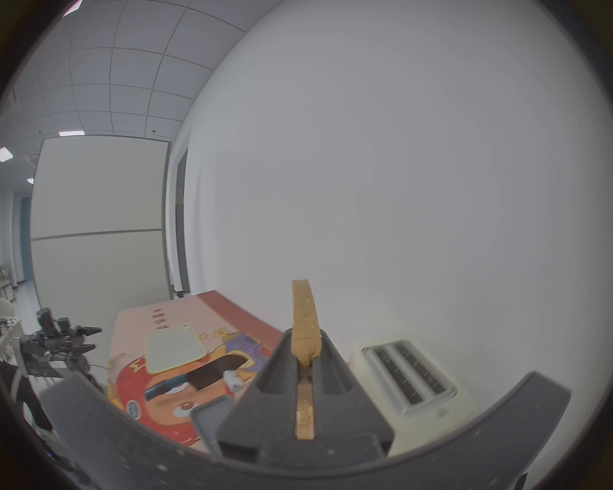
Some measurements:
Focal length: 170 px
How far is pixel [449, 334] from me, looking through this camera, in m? 0.202 m.
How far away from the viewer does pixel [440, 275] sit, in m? 0.230 m.
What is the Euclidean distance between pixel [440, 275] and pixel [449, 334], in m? 0.103 m.
